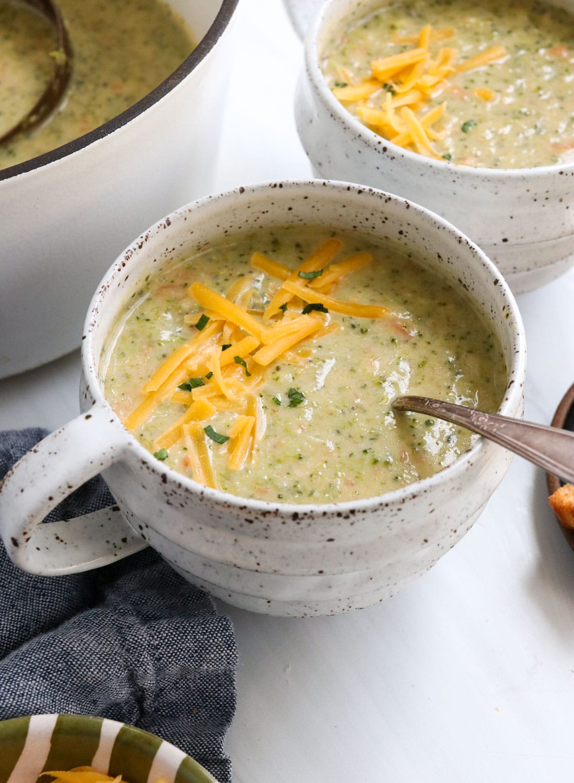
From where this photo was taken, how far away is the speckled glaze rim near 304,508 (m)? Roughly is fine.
The speckled glaze rim near 304,508 is at a depth of 0.33 meters.
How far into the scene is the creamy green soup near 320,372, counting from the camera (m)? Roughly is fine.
Relative to the camera, the creamy green soup near 320,372 sits at a depth of 0.39 meters.
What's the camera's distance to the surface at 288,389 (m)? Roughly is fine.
The camera's distance to the surface at 288,389 comes out to 0.38 meters.
